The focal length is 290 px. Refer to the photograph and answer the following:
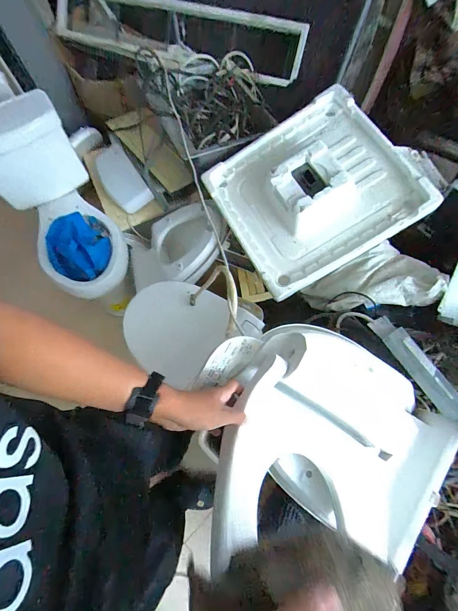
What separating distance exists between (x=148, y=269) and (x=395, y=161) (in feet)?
3.911

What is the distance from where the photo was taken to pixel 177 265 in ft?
4.136

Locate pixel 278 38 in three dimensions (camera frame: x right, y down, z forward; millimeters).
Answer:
(234, -1254, 1376)

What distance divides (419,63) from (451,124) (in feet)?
1.397

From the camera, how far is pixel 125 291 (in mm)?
1439

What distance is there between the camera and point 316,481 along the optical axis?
2.038 ft

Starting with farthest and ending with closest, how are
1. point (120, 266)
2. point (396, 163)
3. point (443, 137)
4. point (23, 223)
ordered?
point (443, 137), point (120, 266), point (23, 223), point (396, 163)

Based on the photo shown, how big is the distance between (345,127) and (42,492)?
1.315m

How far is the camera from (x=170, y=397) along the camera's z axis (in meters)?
0.415

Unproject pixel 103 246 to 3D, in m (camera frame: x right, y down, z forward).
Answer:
(-0.611, -0.289, 1.426)

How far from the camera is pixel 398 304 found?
0.998 meters

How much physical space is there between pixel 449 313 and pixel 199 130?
1309 millimetres

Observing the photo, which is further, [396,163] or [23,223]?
[23,223]

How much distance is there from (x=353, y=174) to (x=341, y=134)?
0.167 metres

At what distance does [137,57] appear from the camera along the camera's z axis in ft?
5.145

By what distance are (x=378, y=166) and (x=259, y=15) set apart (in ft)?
3.032

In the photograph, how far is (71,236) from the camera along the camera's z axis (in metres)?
1.237

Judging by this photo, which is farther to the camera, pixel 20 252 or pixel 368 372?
pixel 20 252

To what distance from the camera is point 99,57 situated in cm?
166.4

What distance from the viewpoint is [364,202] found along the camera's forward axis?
1013 mm

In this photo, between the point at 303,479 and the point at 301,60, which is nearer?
the point at 303,479

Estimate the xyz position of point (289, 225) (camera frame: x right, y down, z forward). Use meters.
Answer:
(0.217, -0.287, 1.046)

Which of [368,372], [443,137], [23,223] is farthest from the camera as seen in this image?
[443,137]
